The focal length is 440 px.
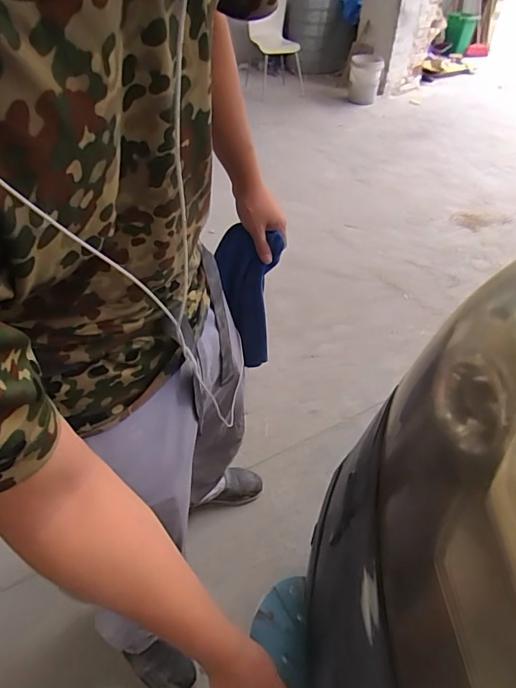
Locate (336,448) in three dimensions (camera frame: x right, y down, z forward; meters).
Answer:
(0.230, 0.306, 1.288)

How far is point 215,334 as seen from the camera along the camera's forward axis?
2.088ft

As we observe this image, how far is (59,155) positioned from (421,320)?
5.348ft

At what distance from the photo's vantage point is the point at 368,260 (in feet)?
6.929

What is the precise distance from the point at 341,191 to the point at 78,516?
274.4cm

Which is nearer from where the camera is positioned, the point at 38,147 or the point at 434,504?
the point at 38,147

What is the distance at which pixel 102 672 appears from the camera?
37.25 inches

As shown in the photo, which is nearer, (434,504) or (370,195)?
(434,504)

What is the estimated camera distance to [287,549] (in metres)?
1.136

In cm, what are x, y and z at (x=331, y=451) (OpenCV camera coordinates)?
(21.5, 31.5, 128.3)

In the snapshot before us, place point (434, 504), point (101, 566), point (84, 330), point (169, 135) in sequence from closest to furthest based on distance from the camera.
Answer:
point (169, 135)
point (101, 566)
point (84, 330)
point (434, 504)

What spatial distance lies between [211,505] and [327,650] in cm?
77.3

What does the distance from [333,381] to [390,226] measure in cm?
116.3

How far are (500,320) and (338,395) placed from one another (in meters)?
1.041

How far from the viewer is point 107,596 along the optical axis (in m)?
0.341

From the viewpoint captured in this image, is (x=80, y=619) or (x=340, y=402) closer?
(x=80, y=619)

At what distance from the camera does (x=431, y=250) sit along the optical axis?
209.2 centimetres

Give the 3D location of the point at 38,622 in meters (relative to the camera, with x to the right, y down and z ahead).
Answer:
(-0.506, 0.642, 1.008)

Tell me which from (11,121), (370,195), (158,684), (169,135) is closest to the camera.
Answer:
(11,121)

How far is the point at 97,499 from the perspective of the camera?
349 millimetres

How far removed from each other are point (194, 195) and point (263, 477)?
1038mm

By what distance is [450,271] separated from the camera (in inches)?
76.29

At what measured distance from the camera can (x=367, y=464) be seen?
0.519m
